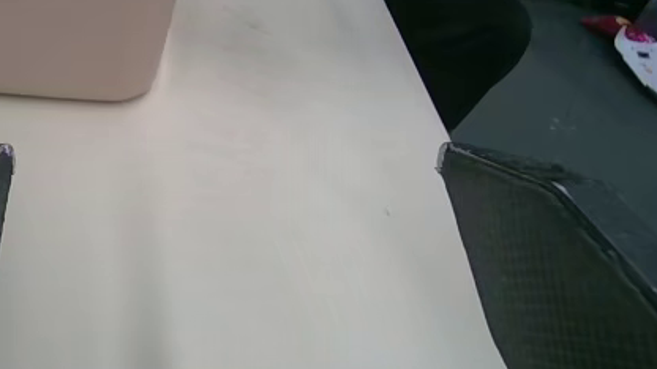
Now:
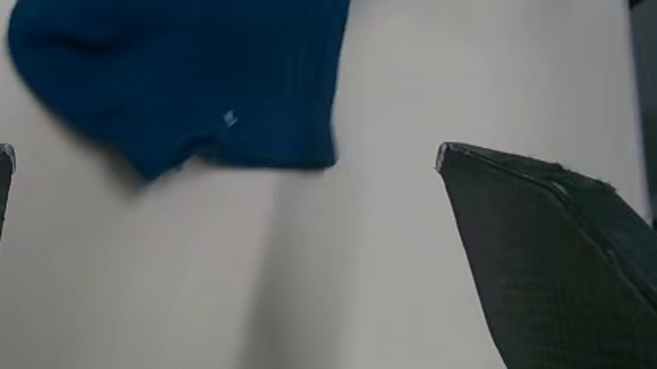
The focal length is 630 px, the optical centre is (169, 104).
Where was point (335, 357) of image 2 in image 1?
out of view
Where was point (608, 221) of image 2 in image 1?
on the gripper
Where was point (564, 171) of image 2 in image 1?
on the gripper
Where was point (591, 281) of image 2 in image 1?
on the gripper
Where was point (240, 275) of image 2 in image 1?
out of view
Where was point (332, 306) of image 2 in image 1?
out of view
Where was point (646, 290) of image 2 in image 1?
on the gripper
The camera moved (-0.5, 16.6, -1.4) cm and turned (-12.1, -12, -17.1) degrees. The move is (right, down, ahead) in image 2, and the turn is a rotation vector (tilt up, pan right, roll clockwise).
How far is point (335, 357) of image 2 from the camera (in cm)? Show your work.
Match in image 1: out of view, so can't triangulate
Estimated depth ≈ 15.4 cm
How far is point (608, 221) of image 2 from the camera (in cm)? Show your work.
Match in image 1: it moves with the camera, so can't triangulate
Estimated depth ≈ 6.6 cm
